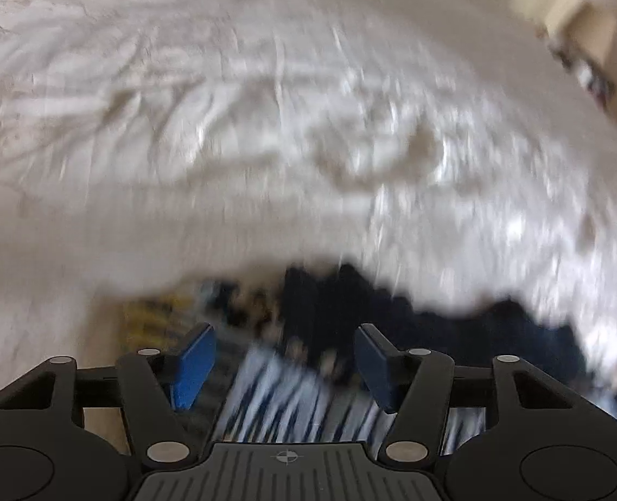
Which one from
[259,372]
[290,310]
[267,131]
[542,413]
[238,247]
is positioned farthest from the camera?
[267,131]

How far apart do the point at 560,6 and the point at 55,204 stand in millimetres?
1833

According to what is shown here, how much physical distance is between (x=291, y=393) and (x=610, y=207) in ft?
2.325

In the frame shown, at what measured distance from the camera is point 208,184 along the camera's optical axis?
0.921 ft

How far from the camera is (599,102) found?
55.32 inches

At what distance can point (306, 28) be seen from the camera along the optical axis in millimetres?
529

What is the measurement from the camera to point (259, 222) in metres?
0.278

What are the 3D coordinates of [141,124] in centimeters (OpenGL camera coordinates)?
(-13.2, 10.0, -29.0)

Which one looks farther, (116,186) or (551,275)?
(551,275)

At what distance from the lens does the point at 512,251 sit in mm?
374

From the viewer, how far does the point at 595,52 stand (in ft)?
4.159

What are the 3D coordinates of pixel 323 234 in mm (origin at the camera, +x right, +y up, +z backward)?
(11, 12, -293)

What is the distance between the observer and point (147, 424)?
0.068 m

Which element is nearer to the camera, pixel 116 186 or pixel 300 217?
pixel 116 186

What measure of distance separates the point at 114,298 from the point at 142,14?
38.4 centimetres

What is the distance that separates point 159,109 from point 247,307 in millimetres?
197

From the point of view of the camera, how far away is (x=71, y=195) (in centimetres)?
22.9

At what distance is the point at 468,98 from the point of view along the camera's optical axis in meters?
0.595

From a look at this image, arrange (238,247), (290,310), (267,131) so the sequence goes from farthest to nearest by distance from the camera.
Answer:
1. (267,131)
2. (238,247)
3. (290,310)

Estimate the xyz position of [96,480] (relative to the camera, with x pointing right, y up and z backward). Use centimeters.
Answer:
(-3.3, -3.7, -4.9)

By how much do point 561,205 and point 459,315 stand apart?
0.340m

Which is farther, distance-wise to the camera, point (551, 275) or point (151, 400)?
point (551, 275)

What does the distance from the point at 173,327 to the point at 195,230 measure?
0.262 feet
